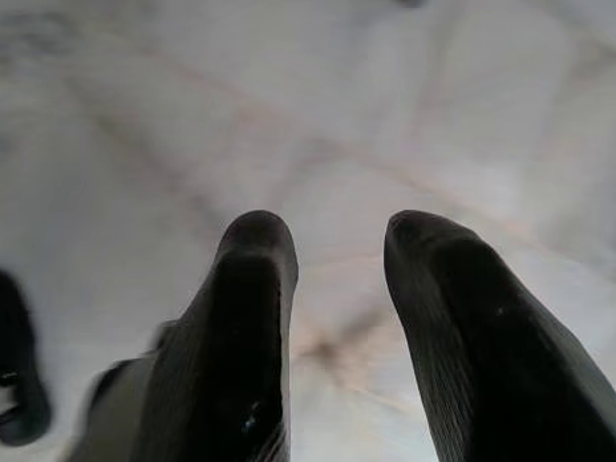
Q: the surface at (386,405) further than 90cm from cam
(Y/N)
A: N.
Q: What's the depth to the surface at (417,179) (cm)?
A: About 63.2cm.
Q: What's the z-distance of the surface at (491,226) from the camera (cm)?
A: About 63.8cm.
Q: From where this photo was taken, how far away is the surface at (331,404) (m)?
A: About 0.628m.
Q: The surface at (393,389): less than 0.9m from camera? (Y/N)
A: Y.
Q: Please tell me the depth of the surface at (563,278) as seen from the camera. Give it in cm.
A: About 64.3cm.
